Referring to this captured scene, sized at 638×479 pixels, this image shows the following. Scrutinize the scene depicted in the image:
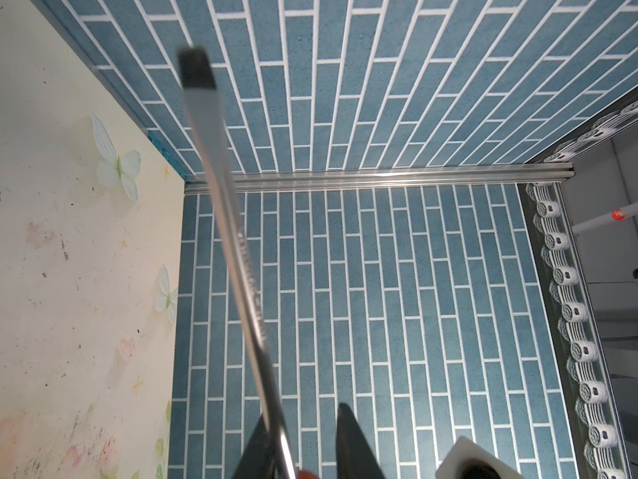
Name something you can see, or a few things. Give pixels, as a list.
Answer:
- screwdriver [251,282]

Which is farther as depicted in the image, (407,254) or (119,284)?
(407,254)

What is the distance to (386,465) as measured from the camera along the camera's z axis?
1.758 ft

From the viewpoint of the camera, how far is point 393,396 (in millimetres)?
572

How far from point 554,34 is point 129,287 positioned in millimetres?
680

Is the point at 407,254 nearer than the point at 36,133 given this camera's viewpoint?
No

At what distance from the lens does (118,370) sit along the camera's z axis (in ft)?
1.171

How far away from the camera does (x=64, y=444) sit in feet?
0.863

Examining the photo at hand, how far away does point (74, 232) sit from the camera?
0.995 feet

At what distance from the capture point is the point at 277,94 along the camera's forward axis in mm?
455

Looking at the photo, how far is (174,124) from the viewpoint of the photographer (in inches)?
19.73

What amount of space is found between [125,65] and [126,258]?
25.9 cm

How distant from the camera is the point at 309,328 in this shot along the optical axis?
1.982 ft

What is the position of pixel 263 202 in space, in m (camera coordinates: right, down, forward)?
(-0.145, -0.083, 0.684)

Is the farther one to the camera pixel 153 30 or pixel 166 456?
pixel 166 456

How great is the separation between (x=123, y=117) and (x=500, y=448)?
0.912 m

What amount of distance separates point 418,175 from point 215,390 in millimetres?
675

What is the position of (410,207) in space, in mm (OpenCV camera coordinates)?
(227, -70, 696)
